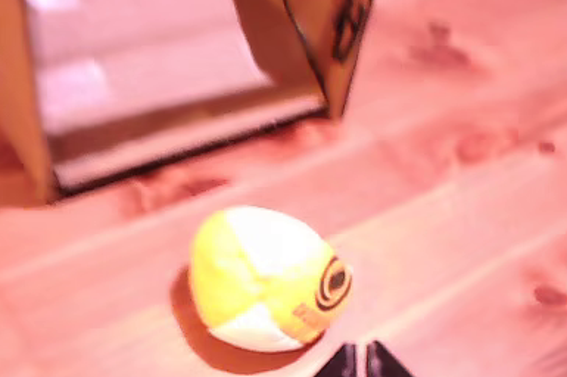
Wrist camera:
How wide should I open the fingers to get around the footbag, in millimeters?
56 mm
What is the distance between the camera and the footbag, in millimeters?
219 mm
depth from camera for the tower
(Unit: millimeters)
307 mm
